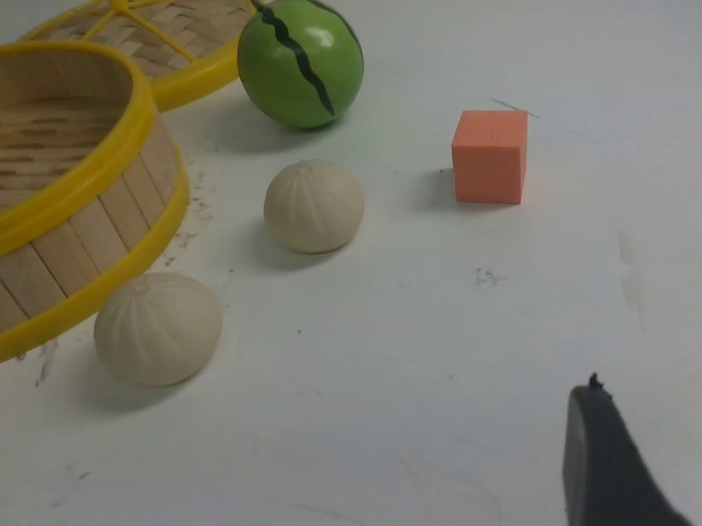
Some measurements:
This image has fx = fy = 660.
By my estimate, the point at (140, 437) is 10.9 inches from the camera.
The real-world distance between the point at (214, 398) and the point at (140, 437) is approximately 1.3 inches.
Depth-wise, of the point at (49, 277) and the point at (176, 239), the nearer is the point at (49, 277).
The range from the camera to the point at (684, 215) is 12.0 inches.
The point at (214, 398) is at a depth of 11.2 inches.
From the camera's viewpoint, the farther of the point at (121, 281) and the point at (646, 304) is the point at (121, 281).
